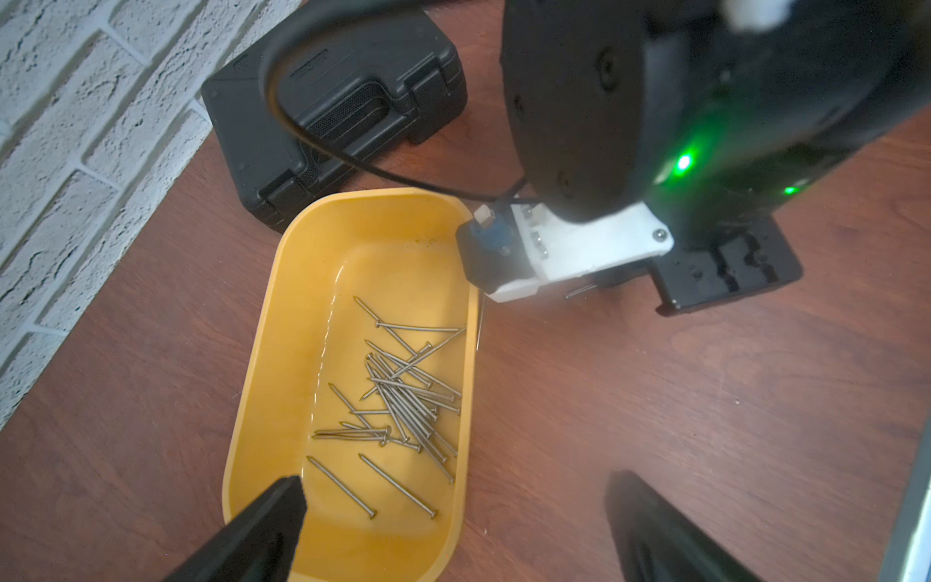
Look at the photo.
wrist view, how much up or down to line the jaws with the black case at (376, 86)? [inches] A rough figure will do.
5 inches up
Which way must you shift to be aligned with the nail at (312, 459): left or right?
left
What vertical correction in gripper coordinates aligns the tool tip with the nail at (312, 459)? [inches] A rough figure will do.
6 inches down
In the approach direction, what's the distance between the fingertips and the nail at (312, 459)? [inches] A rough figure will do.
5 inches
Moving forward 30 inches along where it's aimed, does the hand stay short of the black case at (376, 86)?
no
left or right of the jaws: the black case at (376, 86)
left
